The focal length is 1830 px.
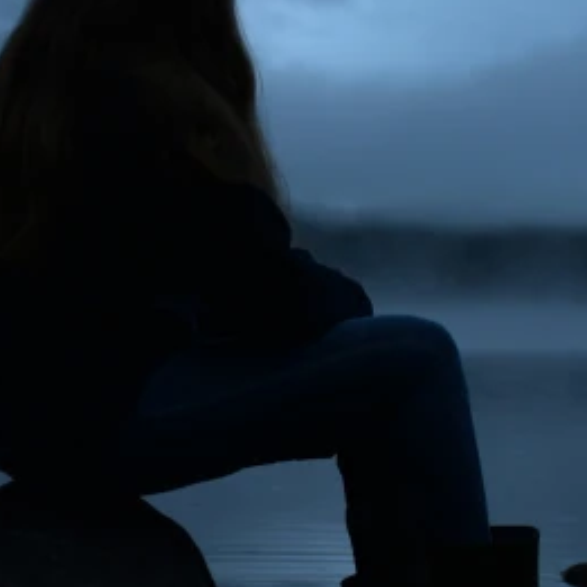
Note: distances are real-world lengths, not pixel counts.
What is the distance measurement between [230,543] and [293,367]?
4.35 meters

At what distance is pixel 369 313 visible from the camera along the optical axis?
4196 millimetres

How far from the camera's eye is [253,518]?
929cm

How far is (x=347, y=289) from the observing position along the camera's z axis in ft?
13.6

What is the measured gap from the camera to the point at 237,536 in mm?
8475

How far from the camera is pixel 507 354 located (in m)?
40.4

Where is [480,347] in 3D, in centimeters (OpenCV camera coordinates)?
(460, 134, 4565)

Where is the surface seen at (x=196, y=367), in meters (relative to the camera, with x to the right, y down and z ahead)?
(-0.21, 0.16, 4.02)

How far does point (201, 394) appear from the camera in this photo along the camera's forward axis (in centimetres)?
397

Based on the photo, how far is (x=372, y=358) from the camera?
3.99 m

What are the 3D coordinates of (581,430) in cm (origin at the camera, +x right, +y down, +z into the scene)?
(260, 125, 1675)

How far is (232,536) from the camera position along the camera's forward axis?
8473 millimetres

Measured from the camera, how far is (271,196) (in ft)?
12.4
